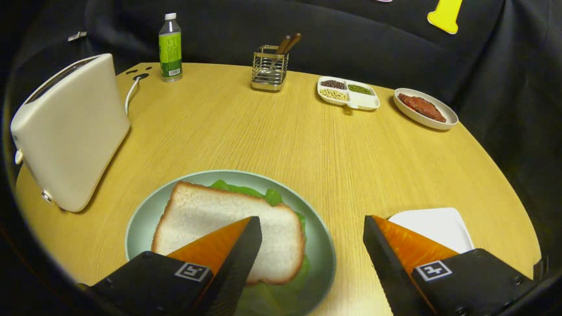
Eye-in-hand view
### the depth at the pale green plate at 321,249? Tell me briefly.
Close to 190 millimetres.

### Between the green-labelled bottle at 170,48 and the spot at pixel 481,92, how far is it? Tell me briefly.
Roughly 1119 millimetres.

### Depth to the green-labelled bottle at 170,48, please. Tell me briefly.
Roughly 425 millimetres.

### Let me know the depth of the white tray at 440,225. Tell me briefly.
Around 217 millimetres.

